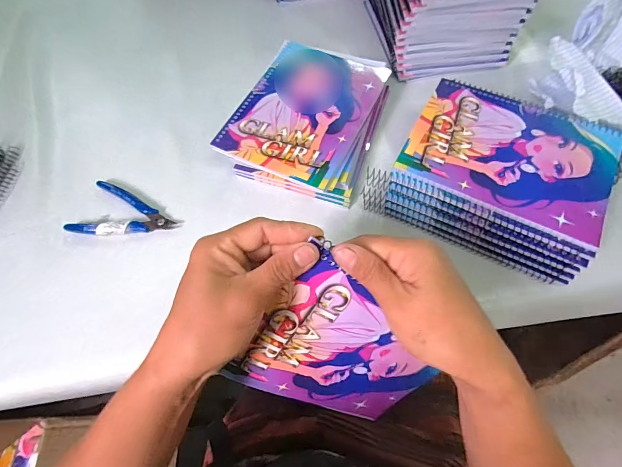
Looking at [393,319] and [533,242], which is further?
[533,242]

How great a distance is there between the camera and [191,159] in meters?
0.459

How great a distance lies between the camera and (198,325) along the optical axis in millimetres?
204

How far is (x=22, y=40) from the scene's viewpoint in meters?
0.550

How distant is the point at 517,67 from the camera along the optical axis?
19.46 inches

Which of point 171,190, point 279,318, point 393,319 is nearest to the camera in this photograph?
point 393,319

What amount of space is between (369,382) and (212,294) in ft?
0.618

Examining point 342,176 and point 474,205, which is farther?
point 342,176

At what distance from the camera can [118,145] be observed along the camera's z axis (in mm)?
464

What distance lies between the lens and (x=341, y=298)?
247 mm

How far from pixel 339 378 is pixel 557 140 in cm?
32.6

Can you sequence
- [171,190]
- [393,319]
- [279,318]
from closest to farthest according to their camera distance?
[393,319], [279,318], [171,190]

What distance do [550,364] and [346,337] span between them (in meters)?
0.801

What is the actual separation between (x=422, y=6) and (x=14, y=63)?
0.599m

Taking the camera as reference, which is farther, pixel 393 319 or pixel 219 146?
pixel 219 146

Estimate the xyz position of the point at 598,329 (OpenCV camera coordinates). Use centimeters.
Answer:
(60.6, 20.3, 72.4)

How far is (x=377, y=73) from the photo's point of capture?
1.439ft

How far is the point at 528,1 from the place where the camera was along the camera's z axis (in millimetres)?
409

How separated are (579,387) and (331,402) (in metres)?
1.121

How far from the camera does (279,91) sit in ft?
1.410

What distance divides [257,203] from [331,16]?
1.210 ft

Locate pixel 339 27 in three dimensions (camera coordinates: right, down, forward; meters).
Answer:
(0.046, -0.336, 0.560)

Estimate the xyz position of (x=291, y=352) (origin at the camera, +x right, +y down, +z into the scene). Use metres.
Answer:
(-0.016, 0.095, 0.275)
